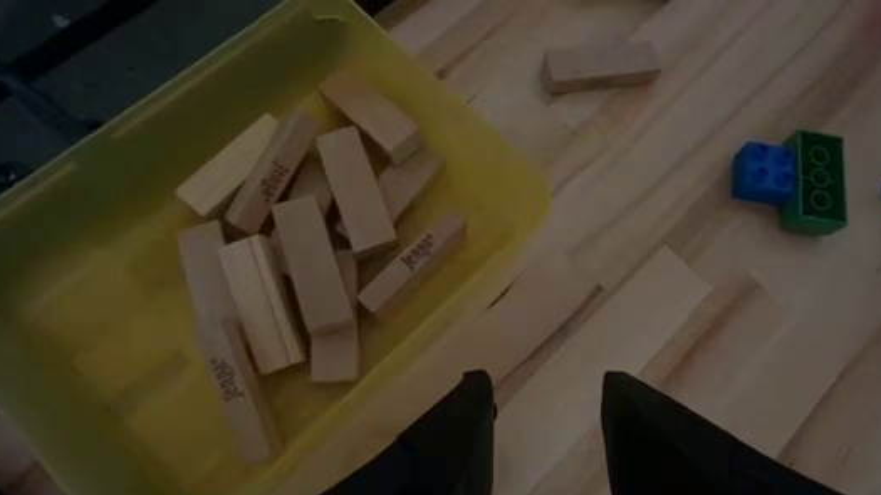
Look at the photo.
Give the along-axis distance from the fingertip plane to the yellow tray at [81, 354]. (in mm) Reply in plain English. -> The fingertips would draw level with the yellow tray at [81, 354] after a forward move of 174 millimeters.
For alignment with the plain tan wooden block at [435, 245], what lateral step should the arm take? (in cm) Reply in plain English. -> Measured left/right from the fingertips, the plain tan wooden block at [435, 245] sits 4.9 centimeters to the left.
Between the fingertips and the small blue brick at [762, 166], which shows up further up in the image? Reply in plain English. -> The small blue brick at [762, 166] is further up in the image.
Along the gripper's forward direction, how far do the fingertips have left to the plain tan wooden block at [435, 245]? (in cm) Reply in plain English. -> In the pointing direction, the distance still to close between the jaws and the plain tan wooden block at [435, 245] is 20.3 centimeters.
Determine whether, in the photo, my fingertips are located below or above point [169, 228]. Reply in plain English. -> The fingertips appear below point [169, 228] in the photo.
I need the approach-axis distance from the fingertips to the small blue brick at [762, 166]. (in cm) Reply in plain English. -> The axial distance from the jaws to the small blue brick at [762, 166] is 26.1 centimeters.
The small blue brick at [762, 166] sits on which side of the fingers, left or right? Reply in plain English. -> The side of the gripper that the small blue brick at [762, 166] is on is the right.
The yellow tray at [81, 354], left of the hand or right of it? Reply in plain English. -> Relative to the gripper, the yellow tray at [81, 354] is on the left.
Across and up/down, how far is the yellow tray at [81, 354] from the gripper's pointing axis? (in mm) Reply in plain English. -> The in-plane displacement from the gripper axis to the yellow tray at [81, 354] amounts to 246 millimeters to the left and 72 millimeters down.
